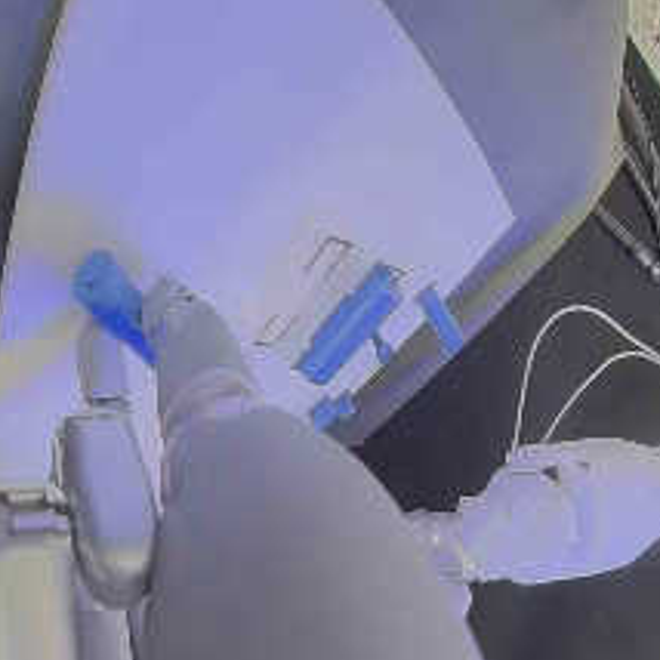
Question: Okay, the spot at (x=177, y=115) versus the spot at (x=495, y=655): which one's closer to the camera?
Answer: the spot at (x=177, y=115)

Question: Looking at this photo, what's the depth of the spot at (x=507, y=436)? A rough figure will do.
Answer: about 770 millimetres

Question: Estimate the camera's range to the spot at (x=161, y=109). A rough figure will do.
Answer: about 96 millimetres

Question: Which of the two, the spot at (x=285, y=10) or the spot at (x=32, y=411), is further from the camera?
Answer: the spot at (x=32, y=411)

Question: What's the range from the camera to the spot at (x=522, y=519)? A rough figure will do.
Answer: about 374 millimetres

